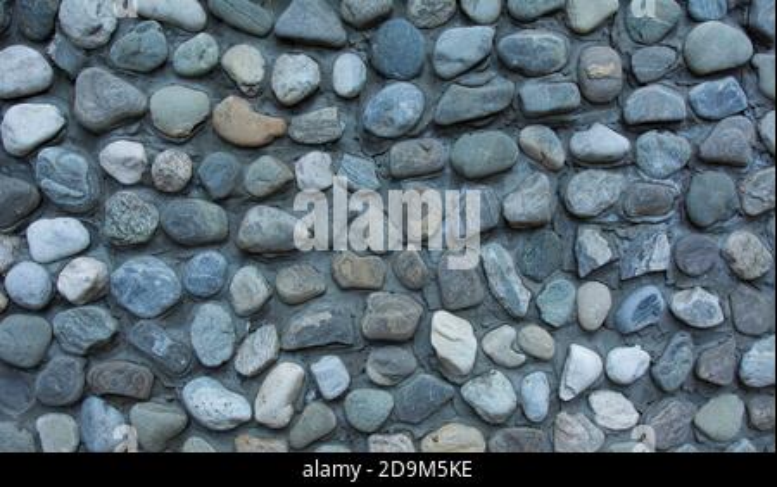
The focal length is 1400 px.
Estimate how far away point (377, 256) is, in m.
2.230
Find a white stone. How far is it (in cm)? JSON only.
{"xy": [214, 404], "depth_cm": 221.2}
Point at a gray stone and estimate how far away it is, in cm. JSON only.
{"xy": [473, 101], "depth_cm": 219.6}
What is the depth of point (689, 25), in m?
2.241
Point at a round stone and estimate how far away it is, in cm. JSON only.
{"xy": [145, 287], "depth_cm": 220.3}
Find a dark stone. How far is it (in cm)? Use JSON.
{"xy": [161, 347], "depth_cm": 221.1}
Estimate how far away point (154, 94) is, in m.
2.191
